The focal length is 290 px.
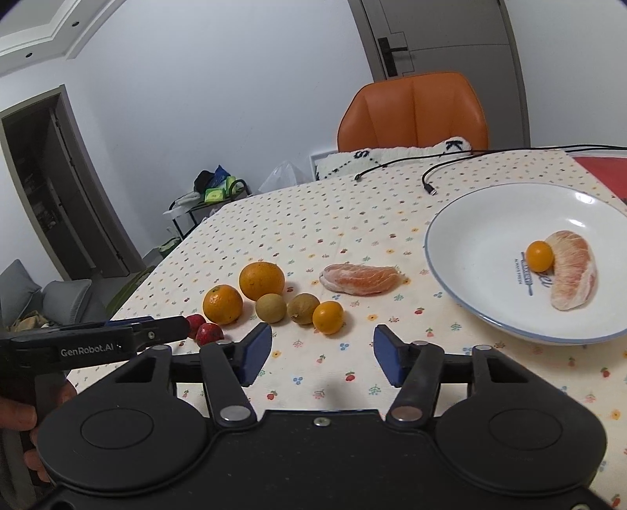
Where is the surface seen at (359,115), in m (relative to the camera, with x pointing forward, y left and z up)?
(0.851, -0.117, 0.458)

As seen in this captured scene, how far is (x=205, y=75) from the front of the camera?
1.55 metres

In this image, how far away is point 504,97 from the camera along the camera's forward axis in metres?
1.25

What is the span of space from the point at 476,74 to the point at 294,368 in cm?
174.9

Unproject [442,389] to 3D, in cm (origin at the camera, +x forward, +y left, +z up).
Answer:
(14.0, -6.6, -7.2)

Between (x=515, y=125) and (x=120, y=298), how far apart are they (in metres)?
3.25

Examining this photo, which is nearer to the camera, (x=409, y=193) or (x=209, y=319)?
(x=209, y=319)

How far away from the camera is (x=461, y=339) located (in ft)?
0.59

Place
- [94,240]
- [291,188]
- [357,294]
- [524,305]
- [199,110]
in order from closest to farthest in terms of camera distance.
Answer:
[524,305] → [357,294] → [291,188] → [199,110] → [94,240]

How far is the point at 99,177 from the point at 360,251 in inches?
110.97

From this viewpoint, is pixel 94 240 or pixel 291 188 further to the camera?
pixel 94 240

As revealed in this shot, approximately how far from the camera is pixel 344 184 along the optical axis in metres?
0.50

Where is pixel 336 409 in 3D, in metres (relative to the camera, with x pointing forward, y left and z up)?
(0.168, -0.009, -0.095)

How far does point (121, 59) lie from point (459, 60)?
95.55 inches

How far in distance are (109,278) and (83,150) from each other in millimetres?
1497

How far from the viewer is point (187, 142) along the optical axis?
73.84 inches

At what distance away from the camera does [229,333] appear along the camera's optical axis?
25.9 cm

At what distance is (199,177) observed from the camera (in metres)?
1.90

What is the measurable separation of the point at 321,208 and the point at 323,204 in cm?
1.7

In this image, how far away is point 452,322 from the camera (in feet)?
0.64

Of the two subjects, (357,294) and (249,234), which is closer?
(357,294)

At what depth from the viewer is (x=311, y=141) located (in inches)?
67.72

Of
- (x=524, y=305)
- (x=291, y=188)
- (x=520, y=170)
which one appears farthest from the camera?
(x=291, y=188)
